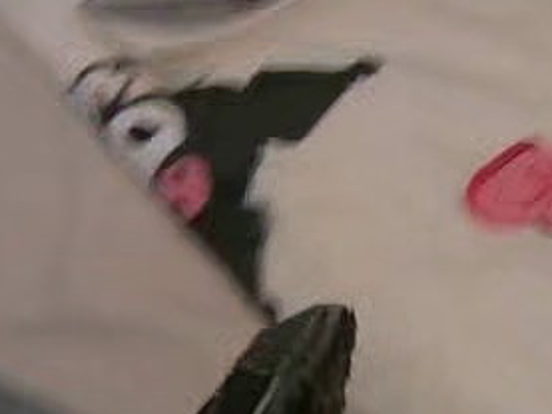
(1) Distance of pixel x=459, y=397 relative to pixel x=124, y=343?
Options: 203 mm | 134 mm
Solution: 203 mm
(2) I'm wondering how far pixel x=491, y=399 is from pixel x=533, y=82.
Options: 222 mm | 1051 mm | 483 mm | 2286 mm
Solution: 222 mm
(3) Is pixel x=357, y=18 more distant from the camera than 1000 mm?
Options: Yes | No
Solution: No
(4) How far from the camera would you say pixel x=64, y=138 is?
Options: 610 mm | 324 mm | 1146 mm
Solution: 610 mm
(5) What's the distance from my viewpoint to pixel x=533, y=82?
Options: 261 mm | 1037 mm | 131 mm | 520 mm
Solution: 520 mm
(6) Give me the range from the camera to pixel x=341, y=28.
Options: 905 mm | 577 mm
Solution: 577 mm
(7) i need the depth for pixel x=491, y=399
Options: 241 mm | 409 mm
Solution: 409 mm
